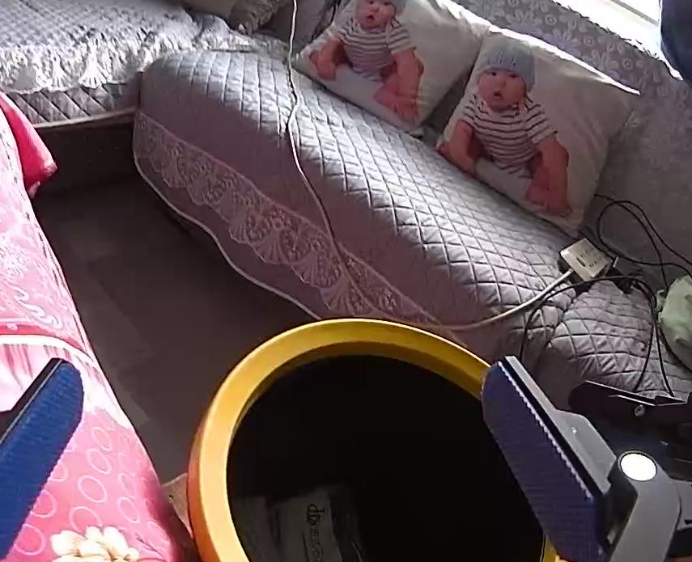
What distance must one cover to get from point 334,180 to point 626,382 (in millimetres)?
565

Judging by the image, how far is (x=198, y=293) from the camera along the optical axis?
1.097 metres

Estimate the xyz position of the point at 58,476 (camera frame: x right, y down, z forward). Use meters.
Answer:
(-0.126, 0.094, 0.187)

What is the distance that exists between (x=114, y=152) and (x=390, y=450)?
1.018 metres

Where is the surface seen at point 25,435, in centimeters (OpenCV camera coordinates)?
(-6.1, 3.2, 7.9)

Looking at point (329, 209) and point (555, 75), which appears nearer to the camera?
point (329, 209)

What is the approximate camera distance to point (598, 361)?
0.675 meters

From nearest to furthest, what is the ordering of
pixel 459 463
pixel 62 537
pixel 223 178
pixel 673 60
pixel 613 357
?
pixel 62 537 < pixel 459 463 < pixel 613 357 < pixel 223 178 < pixel 673 60

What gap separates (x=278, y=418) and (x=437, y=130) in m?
0.974

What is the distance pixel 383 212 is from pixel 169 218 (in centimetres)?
68.3

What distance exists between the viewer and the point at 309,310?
90.6 cm

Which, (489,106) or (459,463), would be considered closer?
(459,463)

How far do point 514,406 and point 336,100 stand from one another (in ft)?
3.677

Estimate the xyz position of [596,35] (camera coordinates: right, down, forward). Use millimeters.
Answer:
(685, -612, 1077)

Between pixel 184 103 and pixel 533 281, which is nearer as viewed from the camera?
pixel 533 281

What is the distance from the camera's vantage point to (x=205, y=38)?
3.737ft

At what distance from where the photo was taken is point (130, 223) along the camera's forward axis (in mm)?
1181

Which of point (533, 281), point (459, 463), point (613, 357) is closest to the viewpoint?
point (459, 463)

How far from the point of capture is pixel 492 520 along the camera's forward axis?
373mm

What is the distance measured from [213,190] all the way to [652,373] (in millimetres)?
869

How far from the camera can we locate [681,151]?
1001 millimetres

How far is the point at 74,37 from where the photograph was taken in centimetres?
90.1

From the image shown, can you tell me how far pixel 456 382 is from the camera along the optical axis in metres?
0.398
